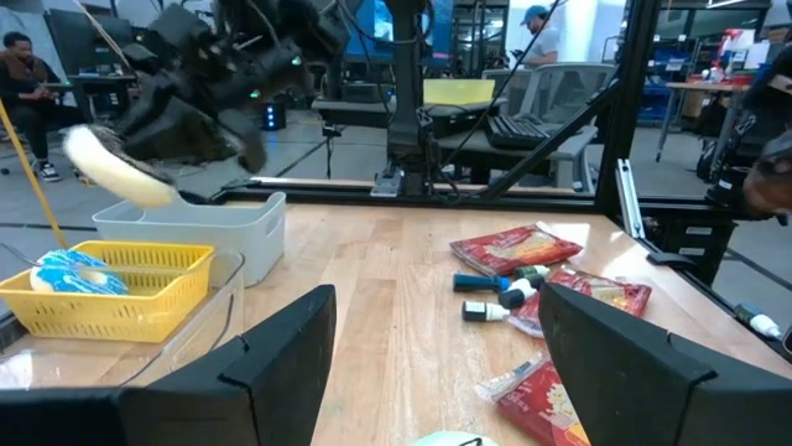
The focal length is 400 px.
Seen in this image, does the basket at (124, 317) lie left or right of the gripper?
left
which way should the gripper go, right or left, to give the donut at (118, 167) more room?
right
Up or down in the image: which way must the donut at (118, 167) move to reach the basket at (124, 317)?
down
